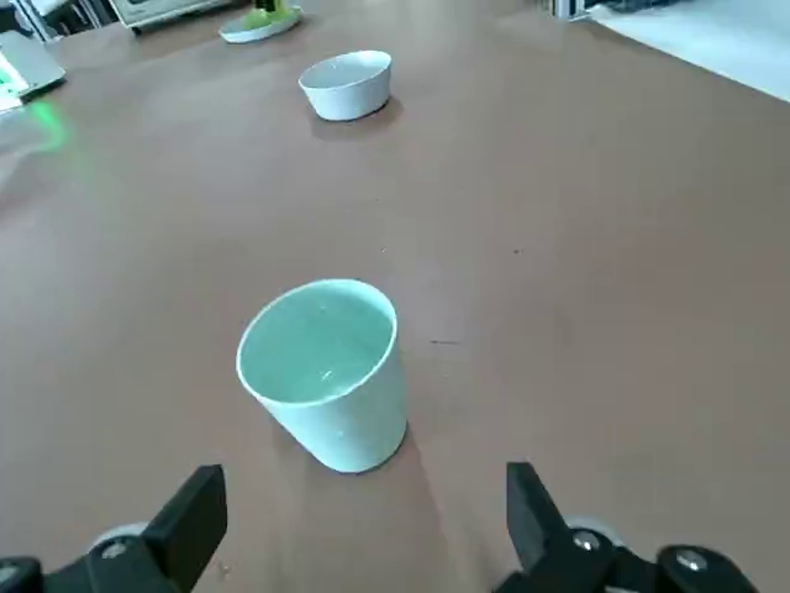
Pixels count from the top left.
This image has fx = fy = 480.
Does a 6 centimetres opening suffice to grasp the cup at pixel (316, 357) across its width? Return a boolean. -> false
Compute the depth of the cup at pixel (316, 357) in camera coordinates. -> It's roughly 276 millimetres from the lens.
